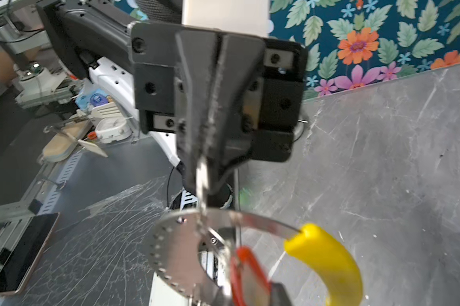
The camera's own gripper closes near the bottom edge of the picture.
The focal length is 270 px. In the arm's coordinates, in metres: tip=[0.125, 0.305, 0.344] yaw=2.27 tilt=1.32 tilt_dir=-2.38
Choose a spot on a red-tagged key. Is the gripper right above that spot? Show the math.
Red-tagged key: at (253, 303)
Going straight down, the gripper lands at: (247, 297)
Error right in the image ≈ 0.002 m
Error up in the image ≈ -0.002 m
Image right, in the arm's axes = (cos(yaw), sin(yaw)) = (cos(2.27), sin(2.27)) = (-0.644, 0.765)
Image up, in the arm's axes = (-sin(yaw), cos(yaw)) = (-0.765, -0.644)
Move = error right · image right + error up · image up = 0.002 · (-0.644, 0.765) + (-0.002) · (-0.765, -0.644) = (0.000, 0.003) m
New position = tip + move = (0.125, 0.305) + (0.000, 0.003) = (0.125, 0.308) m
Distance to move = √(0.000² + 0.003²) = 0.003 m
Lined up (within 0.02 m)? 0.003 < 0.02, so yes
